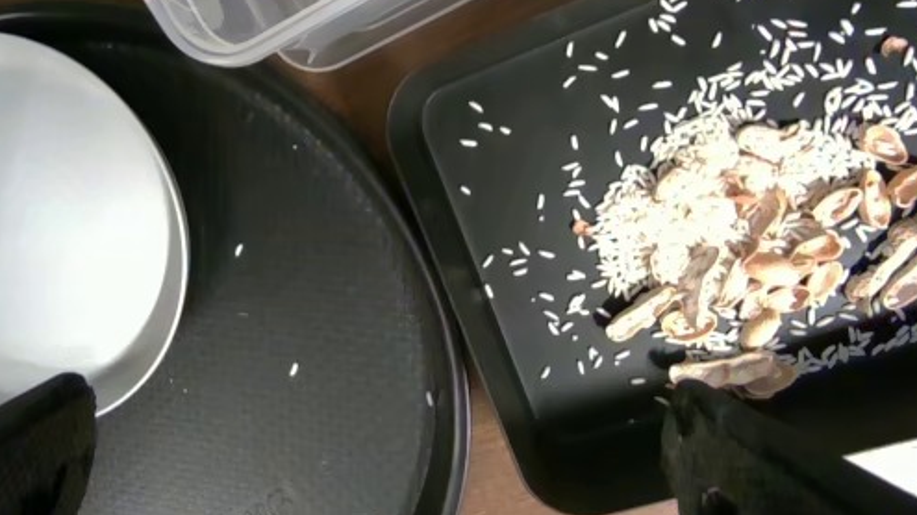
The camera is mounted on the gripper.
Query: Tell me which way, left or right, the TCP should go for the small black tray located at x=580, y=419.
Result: It's right for the small black tray located at x=580, y=419.
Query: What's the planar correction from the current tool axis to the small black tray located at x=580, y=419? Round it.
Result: The alignment correction needed for the small black tray located at x=580, y=419 in the end effector's frame is 0.09 metres to the right and 0.13 metres down.
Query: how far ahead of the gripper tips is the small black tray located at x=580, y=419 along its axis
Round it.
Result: 0.13 metres in the pointing direction.
